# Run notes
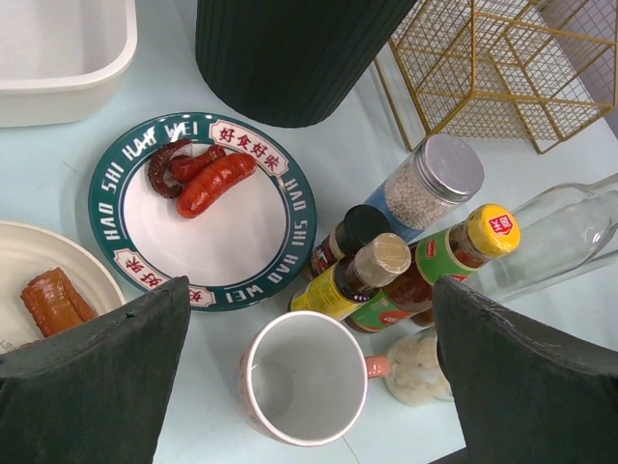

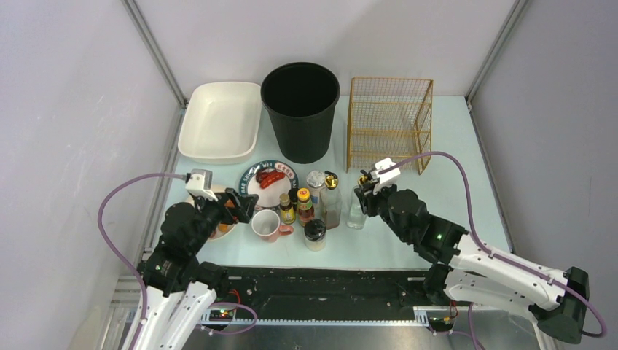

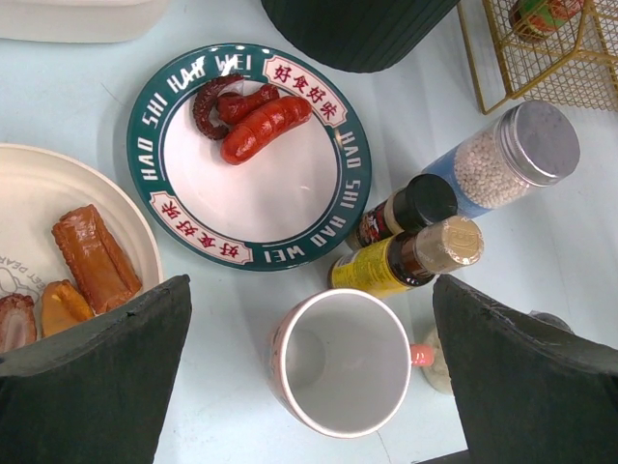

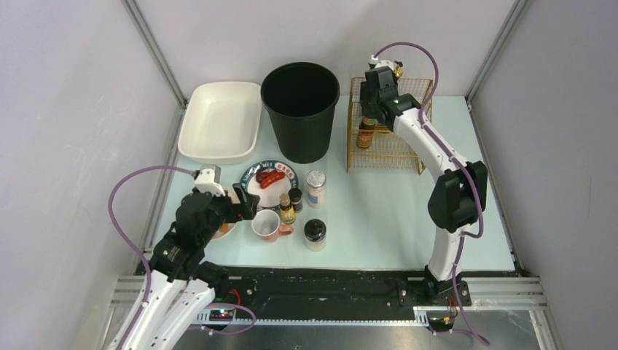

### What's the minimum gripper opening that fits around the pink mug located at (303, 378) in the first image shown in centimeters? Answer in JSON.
{"estimate_cm": 8.3}

